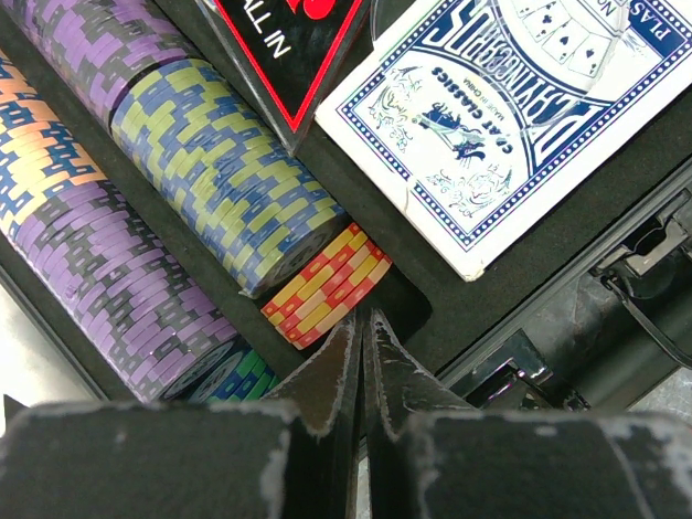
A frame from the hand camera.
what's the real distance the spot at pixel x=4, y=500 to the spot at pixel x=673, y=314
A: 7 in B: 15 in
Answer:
A: 7 in
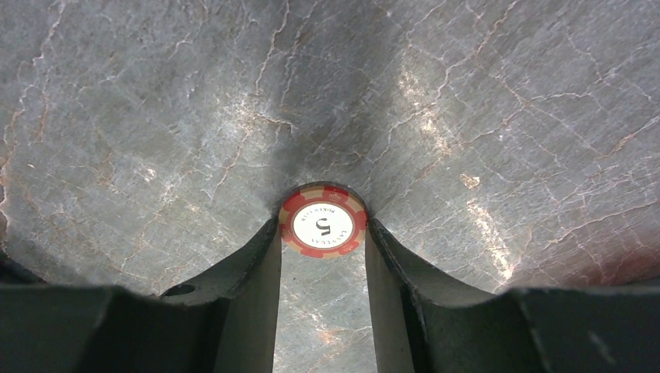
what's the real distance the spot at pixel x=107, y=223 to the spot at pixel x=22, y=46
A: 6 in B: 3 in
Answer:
B: 3 in
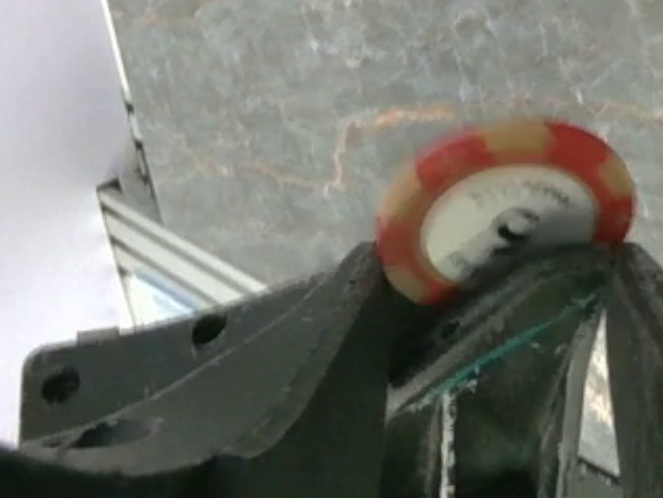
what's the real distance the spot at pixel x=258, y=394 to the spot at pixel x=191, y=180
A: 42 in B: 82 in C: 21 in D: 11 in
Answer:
C: 21 in
